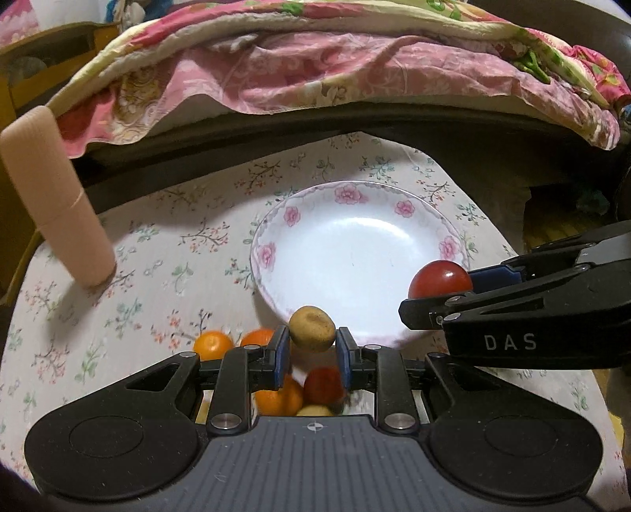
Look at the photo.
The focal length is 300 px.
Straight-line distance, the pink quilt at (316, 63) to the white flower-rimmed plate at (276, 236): 21 centimeters.
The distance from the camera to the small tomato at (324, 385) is 18 centimeters.
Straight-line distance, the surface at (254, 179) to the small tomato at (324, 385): 26 centimeters.
